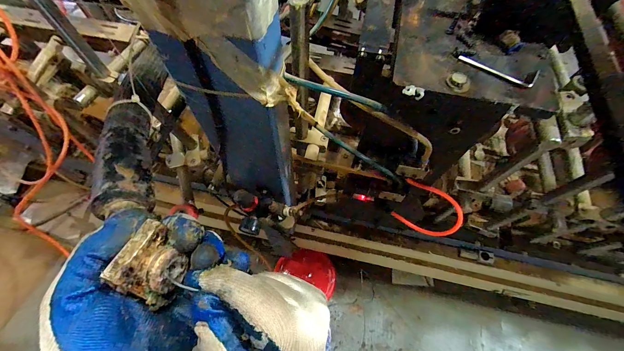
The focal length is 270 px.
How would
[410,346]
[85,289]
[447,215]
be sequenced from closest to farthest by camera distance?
[85,289] < [447,215] < [410,346]

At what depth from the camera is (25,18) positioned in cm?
70.4

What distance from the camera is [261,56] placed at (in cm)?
24.8

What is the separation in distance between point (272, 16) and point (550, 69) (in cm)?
28.7

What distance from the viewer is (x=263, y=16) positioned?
224 mm

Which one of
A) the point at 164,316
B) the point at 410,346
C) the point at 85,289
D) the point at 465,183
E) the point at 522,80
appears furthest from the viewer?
the point at 410,346

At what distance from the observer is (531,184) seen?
0.768 m

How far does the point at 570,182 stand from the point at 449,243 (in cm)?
35.2

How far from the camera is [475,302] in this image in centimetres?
123.9

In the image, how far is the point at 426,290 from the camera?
4.192 feet

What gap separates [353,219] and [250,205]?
40.7 cm

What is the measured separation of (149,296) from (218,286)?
0.188ft

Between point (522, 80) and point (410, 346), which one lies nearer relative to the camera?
point (522, 80)

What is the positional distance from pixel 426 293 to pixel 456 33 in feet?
4.214

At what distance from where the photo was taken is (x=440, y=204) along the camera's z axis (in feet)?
2.343

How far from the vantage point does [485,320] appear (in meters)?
1.227

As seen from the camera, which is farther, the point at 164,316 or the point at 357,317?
the point at 357,317

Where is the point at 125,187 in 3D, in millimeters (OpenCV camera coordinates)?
(-153, 10, 218)

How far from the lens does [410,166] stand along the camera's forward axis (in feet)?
1.444

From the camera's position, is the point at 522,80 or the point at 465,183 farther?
the point at 465,183

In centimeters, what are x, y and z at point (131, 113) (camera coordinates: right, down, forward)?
(-19.7, -6.8, 28.9)

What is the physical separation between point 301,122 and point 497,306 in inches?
50.77

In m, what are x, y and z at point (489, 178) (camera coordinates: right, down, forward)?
(0.353, 0.005, 0.528)
